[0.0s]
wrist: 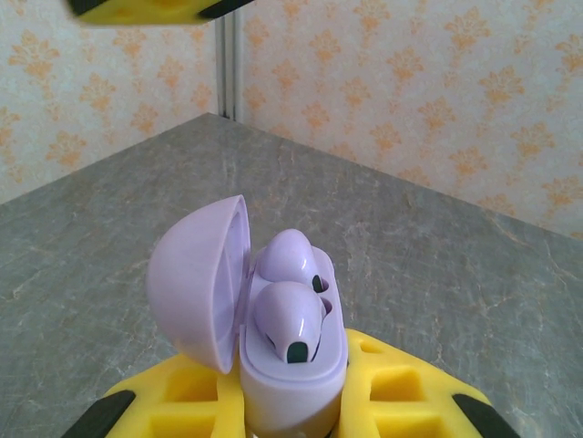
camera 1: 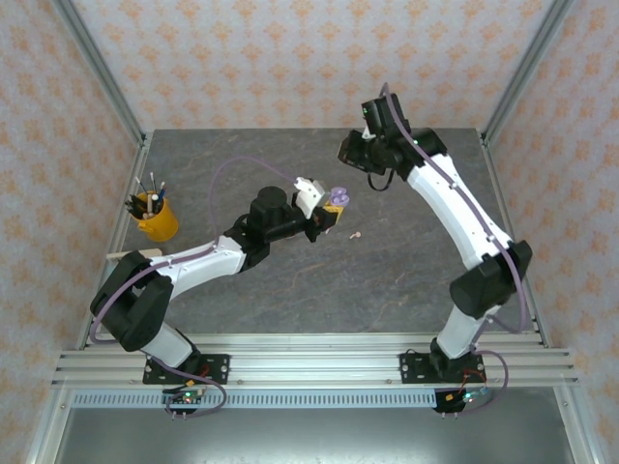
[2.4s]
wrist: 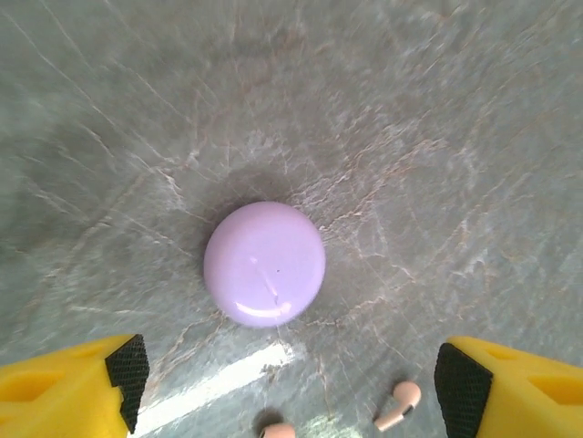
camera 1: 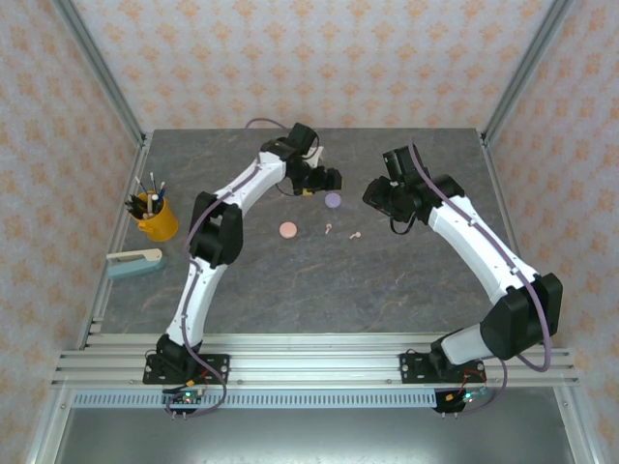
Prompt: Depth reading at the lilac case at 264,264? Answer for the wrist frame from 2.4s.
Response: 13.3 cm

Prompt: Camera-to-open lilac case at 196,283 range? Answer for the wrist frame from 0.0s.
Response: 5.8 cm

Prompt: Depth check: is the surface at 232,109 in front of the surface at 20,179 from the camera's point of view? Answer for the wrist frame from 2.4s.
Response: no

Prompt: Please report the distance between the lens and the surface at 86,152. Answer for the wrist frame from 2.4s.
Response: 11.7 cm

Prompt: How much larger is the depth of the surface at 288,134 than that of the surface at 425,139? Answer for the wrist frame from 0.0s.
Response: 13.8 cm

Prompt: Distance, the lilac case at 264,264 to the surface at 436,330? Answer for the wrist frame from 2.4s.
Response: 14.6 cm

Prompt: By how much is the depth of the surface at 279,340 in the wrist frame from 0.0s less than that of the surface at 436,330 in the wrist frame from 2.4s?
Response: 16.3 cm

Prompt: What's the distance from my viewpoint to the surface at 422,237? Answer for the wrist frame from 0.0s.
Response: 47.7 cm

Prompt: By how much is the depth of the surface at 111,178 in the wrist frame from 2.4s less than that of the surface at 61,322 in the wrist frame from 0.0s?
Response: 21.0 cm

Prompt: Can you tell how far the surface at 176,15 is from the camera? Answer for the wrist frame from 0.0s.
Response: 10.6 cm

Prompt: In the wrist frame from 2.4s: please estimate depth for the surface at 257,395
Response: 16.4 cm

